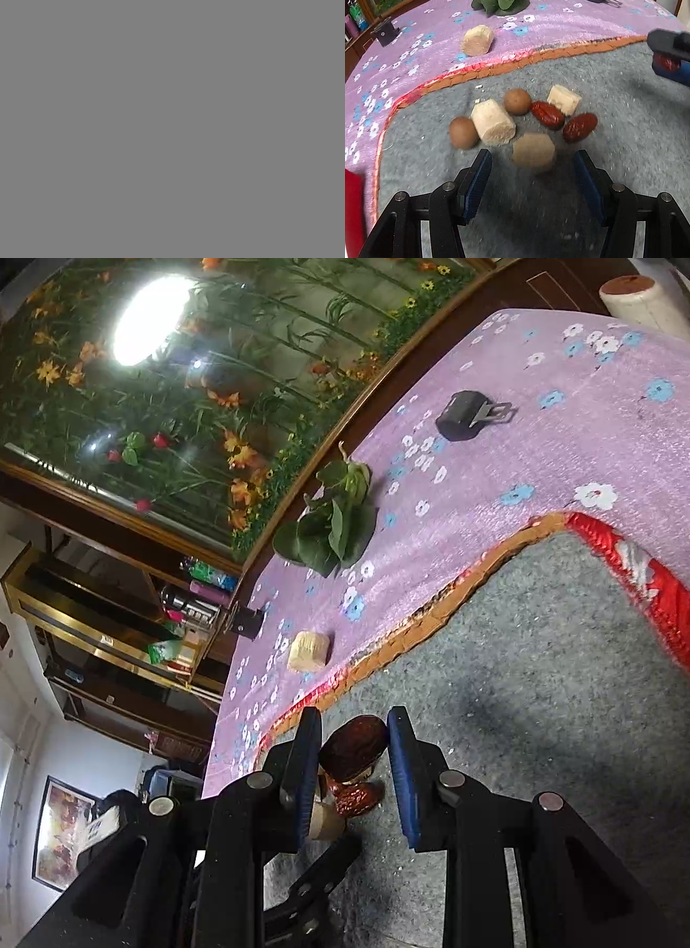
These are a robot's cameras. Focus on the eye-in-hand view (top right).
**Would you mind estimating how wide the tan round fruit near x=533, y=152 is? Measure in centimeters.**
approx. 2.9 centimeters

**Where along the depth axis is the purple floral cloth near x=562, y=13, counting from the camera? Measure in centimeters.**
approx. 26.2 centimeters

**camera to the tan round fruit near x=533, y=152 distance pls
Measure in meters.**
approx. 0.112 meters

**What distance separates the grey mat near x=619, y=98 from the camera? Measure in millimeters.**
approx. 152 millimeters

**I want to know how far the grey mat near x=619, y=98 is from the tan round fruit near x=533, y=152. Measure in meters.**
approx. 0.101 meters

